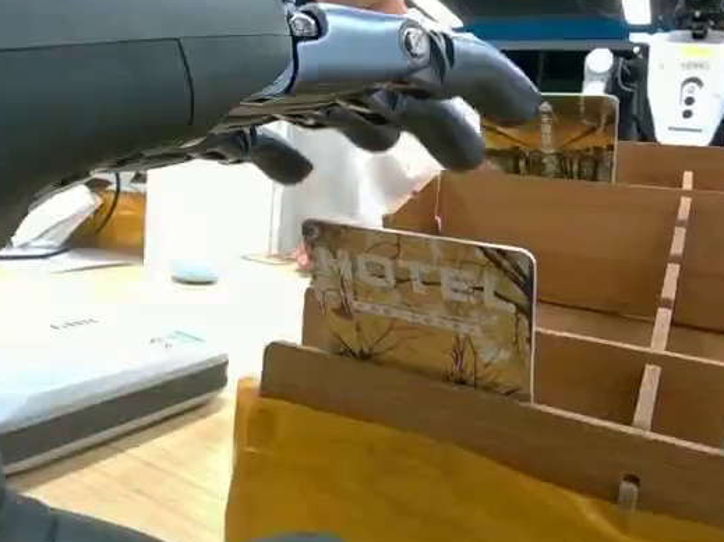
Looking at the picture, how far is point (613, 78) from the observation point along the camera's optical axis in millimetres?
1640

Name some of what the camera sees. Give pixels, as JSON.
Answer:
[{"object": "hotel key card", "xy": [423, 305]}]

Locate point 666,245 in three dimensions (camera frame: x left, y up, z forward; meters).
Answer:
(-0.101, 0.008, 0.194)

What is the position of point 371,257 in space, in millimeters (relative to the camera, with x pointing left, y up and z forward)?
(-2, 3, 117)

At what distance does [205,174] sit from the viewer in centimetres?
58.0

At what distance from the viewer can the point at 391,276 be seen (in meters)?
0.116

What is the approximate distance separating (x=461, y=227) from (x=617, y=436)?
0.134 m

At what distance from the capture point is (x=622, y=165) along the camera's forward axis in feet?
0.721

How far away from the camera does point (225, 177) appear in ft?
1.972

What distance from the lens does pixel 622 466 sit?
4.02 inches

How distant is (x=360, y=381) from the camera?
12.5 centimetres

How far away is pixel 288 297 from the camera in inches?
18.33
